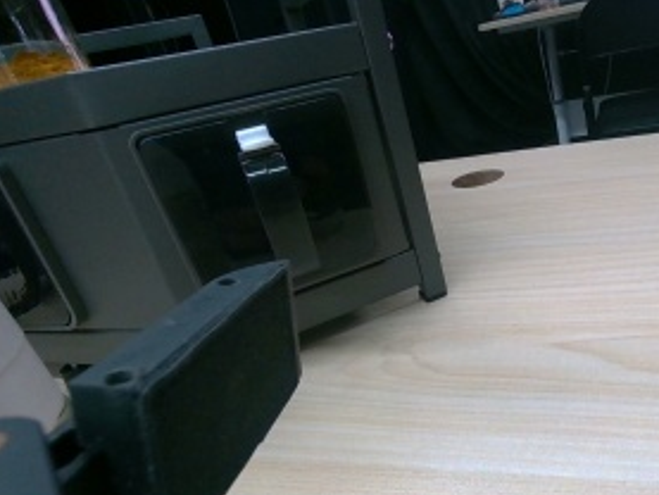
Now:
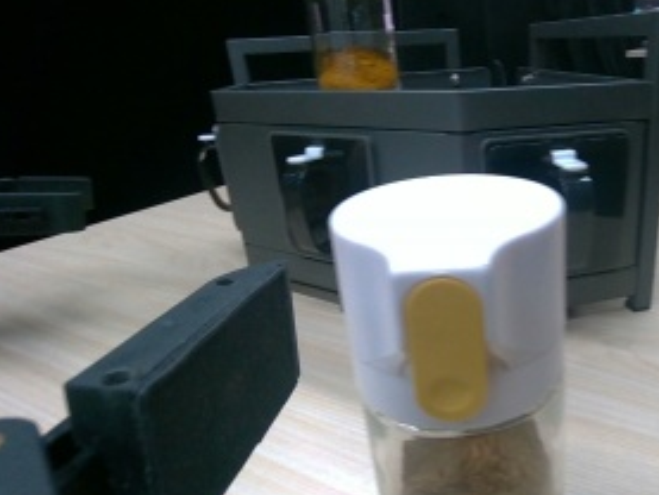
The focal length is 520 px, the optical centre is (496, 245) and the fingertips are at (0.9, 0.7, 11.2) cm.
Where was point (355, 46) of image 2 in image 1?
[19, 59]
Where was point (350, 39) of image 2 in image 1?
[16, 52]
